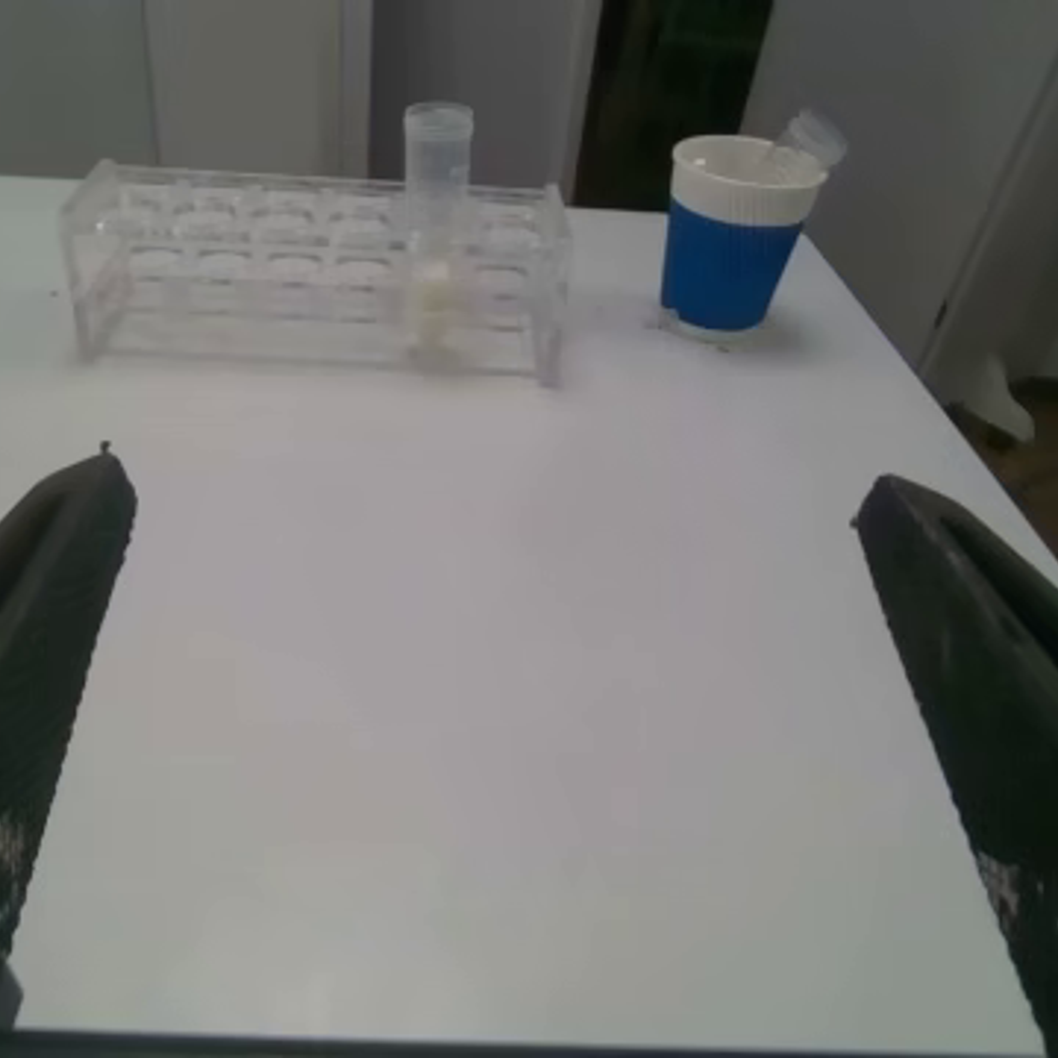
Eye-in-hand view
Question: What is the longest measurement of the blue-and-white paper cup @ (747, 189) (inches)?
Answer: 4 inches.

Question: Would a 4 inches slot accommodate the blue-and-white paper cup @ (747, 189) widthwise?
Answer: Yes.

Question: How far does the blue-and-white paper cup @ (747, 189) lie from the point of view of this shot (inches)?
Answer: 18 inches.

